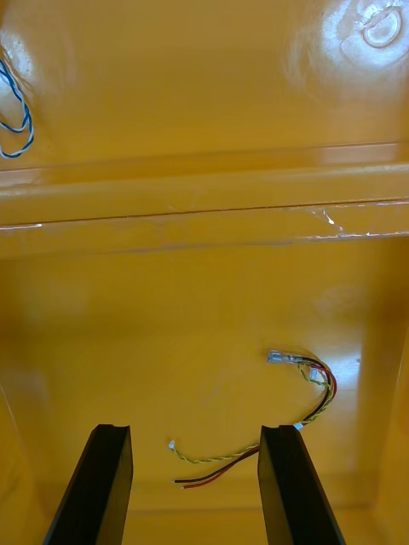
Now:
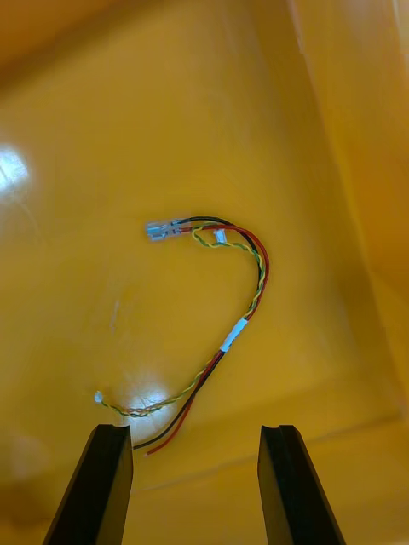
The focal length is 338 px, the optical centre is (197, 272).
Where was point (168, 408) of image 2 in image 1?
[215, 462]
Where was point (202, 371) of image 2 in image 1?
[252, 446]
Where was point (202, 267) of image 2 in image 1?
[291, 387]
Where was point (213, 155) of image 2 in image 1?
[336, 327]
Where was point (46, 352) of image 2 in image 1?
[148, 402]
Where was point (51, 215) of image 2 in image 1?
[208, 322]
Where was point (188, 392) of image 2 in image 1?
[235, 457]
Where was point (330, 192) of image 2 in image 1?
[394, 371]
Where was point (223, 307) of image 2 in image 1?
[290, 414]
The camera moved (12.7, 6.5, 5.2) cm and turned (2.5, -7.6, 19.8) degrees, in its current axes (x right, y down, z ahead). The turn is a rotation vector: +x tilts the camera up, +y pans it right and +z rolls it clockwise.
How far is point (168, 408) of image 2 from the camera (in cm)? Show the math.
Same point in image 1: (215, 462)
Lens distortion: small
Corrected for the turn = (215, 462) rotated by (-2.5, 7.6, -19.8) degrees = (331, 461)
Shift in x = 331 - 168 = 163 px
Pixels from centre = 331 - 197 = 134 px
Depth = (focal length * move right - pixels from centre * move ahead) / shift = (338 * 12.7 - 134 * 5.2) / 163 = (4292.6 - 696.8) / 163 = 3595.8 / 163 = 22.1 cm
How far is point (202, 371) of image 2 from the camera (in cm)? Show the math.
Same point in image 1: (252, 446)
Lens distortion: small
Corrected for the turn = (252, 446) rotated by (-2.5, 7.6, -19.8) degrees = (363, 434)
Shift in x = 363 - 202 = 161 px
Pixels from centre = 363 - 197 = 166 px
Depth = (focal length * move right - pixels from centre * move ahead) / shift = (338 * 12.7 - 166 * 5.2) / 161 = (4292.6 - 863.2) / 161 = 3429.4 / 161 = 21.3 cm
